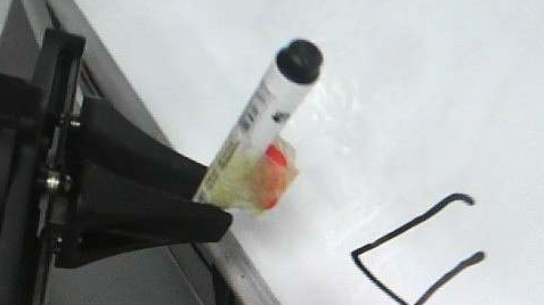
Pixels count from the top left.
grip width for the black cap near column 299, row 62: 0.014 m
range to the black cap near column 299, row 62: 0.174 m
